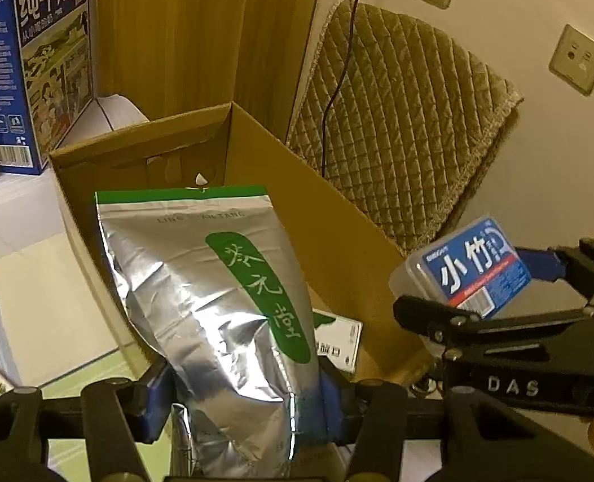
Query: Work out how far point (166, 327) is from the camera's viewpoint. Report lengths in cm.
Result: 12.6
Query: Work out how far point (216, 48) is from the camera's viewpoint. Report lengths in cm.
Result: 75.3
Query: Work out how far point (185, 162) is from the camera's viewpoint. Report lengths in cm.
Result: 45.8
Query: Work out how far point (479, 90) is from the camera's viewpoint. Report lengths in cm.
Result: 62.2
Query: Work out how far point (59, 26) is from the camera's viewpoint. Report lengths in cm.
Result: 44.6
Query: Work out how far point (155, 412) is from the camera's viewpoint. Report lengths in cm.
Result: 10.1
